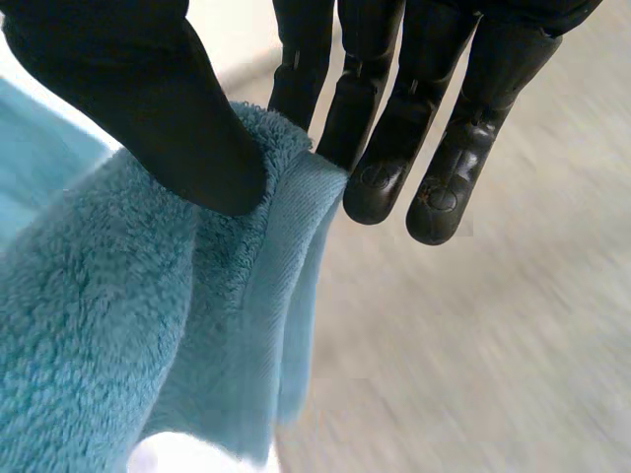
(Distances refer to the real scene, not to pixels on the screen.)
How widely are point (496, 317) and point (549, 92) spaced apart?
361 mm

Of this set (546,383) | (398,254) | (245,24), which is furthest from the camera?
(245,24)

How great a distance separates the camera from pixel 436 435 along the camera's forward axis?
0.48 meters

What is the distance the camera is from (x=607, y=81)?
1.875 feet

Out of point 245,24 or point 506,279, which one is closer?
point 506,279

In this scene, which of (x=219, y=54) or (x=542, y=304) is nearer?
(x=542, y=304)

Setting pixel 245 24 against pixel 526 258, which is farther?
pixel 245 24

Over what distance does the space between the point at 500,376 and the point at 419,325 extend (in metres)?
0.11

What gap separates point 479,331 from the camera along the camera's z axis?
0.51 m

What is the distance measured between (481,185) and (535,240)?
10.8 cm

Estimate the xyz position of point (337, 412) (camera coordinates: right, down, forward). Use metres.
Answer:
(0.035, 0.241, 0.521)

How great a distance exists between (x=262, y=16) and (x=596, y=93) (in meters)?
0.61

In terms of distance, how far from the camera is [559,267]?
0.51 metres

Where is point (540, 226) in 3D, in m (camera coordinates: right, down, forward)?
(0.314, -0.010, 0.530)

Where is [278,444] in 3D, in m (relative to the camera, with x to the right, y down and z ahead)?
(-0.046, 0.291, 0.530)

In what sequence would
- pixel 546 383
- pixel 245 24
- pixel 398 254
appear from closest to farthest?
1. pixel 546 383
2. pixel 398 254
3. pixel 245 24

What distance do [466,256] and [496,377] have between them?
0.16m

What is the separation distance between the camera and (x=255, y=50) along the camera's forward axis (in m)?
0.84

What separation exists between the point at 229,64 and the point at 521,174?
627 mm

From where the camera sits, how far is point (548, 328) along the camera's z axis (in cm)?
48.6

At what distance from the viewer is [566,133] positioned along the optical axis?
0.56 metres

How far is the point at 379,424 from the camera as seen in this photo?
0.50 meters

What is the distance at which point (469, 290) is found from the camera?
1.730ft
